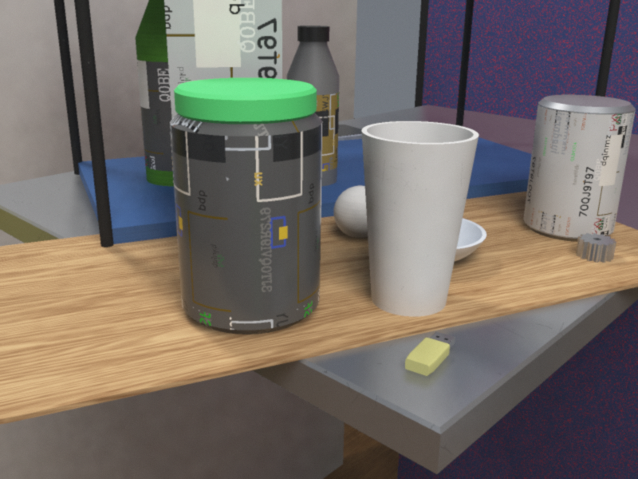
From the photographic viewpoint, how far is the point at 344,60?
4.335 ft

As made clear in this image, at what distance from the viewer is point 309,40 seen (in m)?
0.60

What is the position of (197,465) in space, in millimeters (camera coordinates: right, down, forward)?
(-238, 441, 1299)

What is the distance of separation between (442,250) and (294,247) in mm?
91

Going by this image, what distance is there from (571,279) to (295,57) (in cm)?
31.7

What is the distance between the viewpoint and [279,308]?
1.261 ft

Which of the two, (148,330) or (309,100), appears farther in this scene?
(148,330)

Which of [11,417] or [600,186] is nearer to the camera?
[11,417]

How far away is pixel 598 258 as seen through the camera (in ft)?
1.65

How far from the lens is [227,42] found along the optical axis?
16.63 inches

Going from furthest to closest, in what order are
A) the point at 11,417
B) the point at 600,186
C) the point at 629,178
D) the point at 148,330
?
the point at 629,178 → the point at 600,186 → the point at 148,330 → the point at 11,417

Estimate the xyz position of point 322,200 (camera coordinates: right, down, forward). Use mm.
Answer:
(3, -35, 600)

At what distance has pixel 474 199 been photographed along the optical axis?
0.65m

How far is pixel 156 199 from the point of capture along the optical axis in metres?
0.60

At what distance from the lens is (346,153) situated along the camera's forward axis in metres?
0.78

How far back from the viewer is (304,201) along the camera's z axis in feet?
1.23

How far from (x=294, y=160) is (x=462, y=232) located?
8.36 inches

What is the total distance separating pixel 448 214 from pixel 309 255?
8.5 centimetres

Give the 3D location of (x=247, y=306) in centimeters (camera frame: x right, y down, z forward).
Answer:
(-4.1, 3.8, 37.8)

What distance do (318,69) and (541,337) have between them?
0.33 meters

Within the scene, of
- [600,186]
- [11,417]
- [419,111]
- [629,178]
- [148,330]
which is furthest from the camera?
[419,111]

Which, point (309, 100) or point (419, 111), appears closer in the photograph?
point (309, 100)

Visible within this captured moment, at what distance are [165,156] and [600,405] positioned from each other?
2.913 ft
